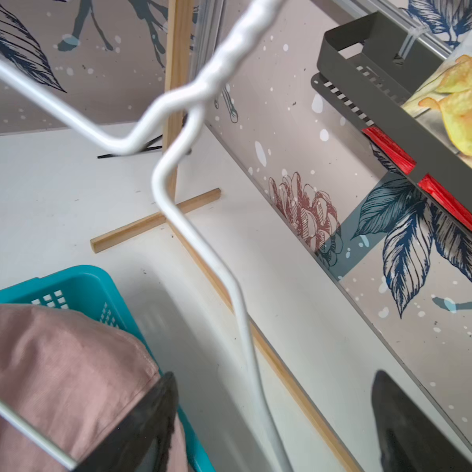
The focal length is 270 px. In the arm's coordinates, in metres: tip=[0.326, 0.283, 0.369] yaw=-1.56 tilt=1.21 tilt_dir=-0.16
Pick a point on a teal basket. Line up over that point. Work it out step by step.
Teal basket: at (79, 289)
Going straight down, the gripper lands at: (179, 441)
Error right in the picture ≈ -0.149 m
Error up in the picture ≈ 0.143 m
Picture right, in the arm's axes = (cos(yaw), sin(yaw)) = (cos(-1.56), sin(-1.56)) = (0.011, -1.000)
Picture up, in the arm's axes = (-sin(yaw), cos(yaw)) = (1.000, 0.011)
Move = error right * picture right + error up * picture up = -0.149 * (0.011, -1.000) + 0.143 * (1.000, 0.011) = (0.141, 0.151) m
Target = tip + move = (0.326, 0.283) + (0.141, 0.151) = (0.467, 0.434) m
Distance to move = sqrt(0.141^2 + 0.151^2) = 0.207 m
Lined up before moving (within 0.02 m)? 0.207 >= 0.02, so no
